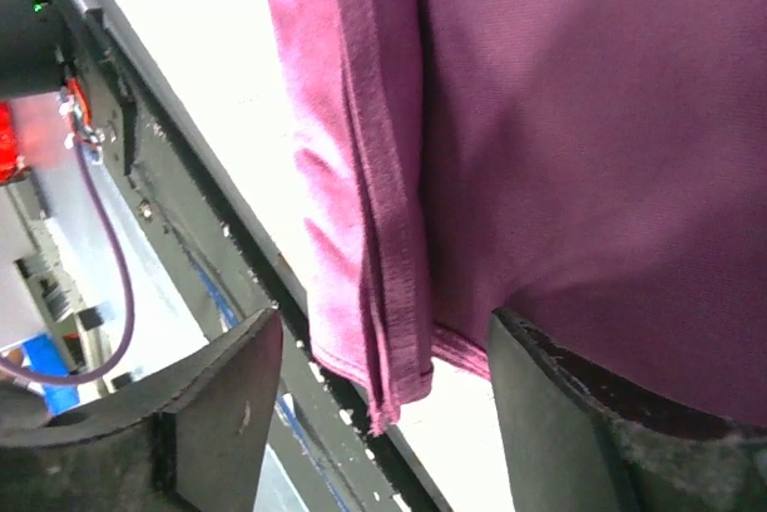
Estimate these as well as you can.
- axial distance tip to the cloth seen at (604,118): 0.4 inches
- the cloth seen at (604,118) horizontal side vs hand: Right
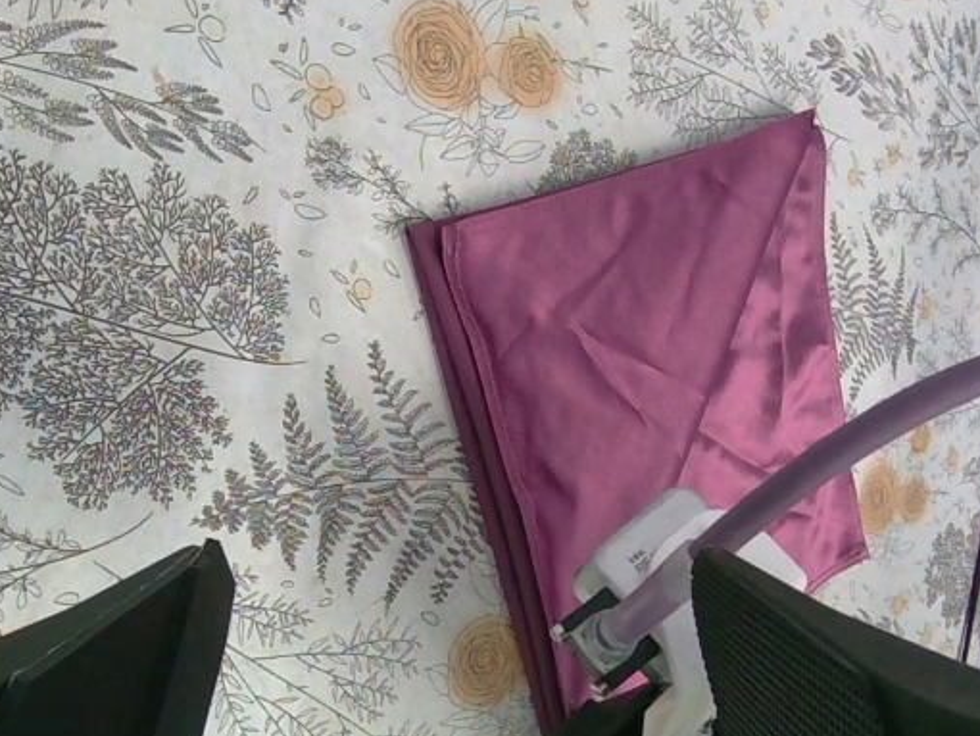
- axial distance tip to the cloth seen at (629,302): 7.8 inches
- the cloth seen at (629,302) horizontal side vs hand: Right
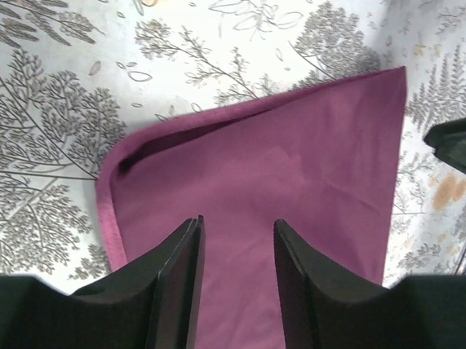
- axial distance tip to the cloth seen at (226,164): 2.4 inches
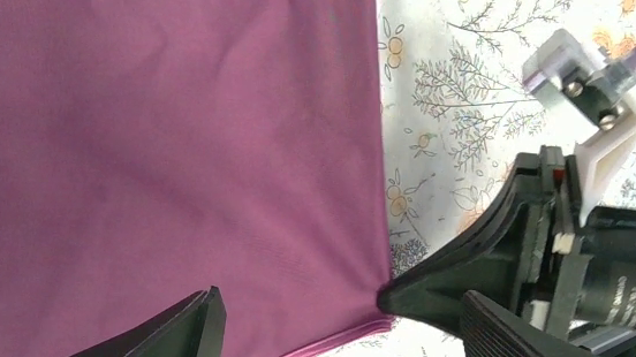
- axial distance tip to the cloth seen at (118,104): 3.5 inches
